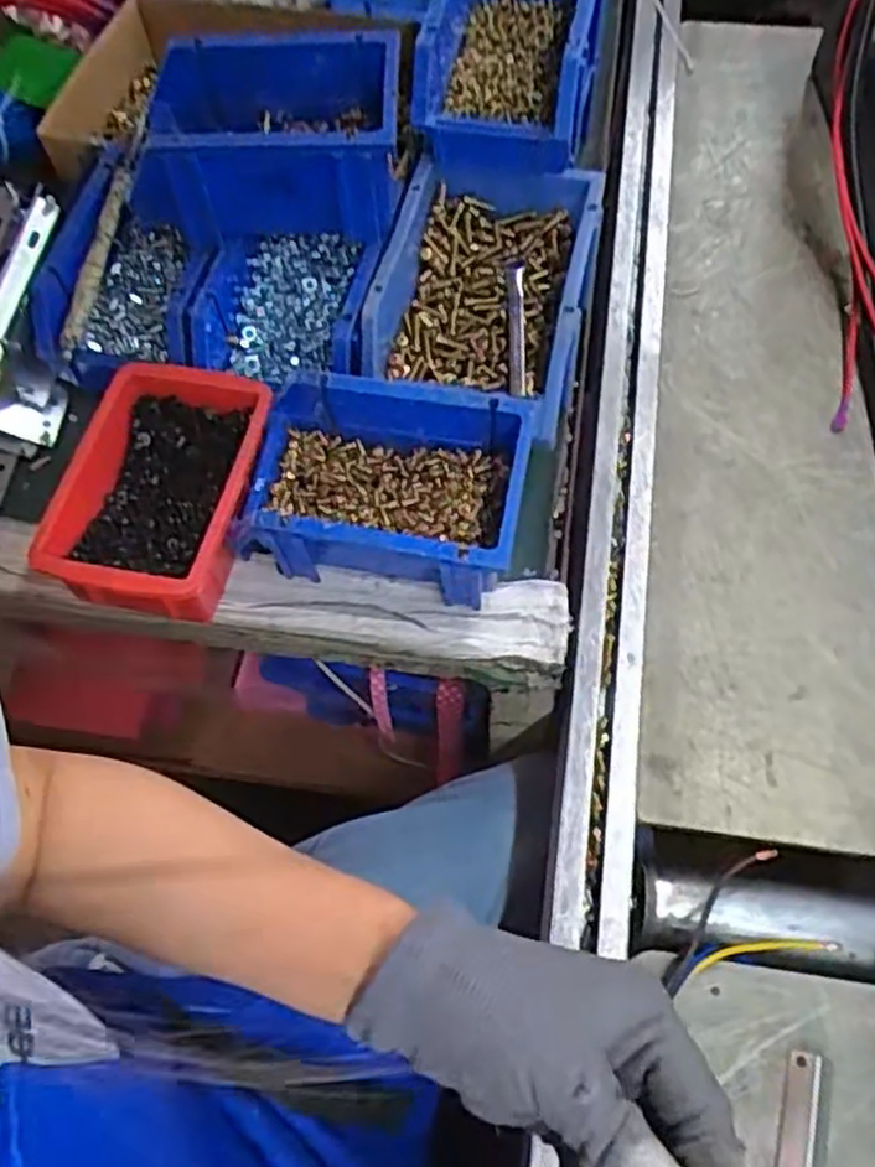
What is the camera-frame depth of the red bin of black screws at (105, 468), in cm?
51.2
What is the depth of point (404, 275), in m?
0.514
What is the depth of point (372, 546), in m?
0.462
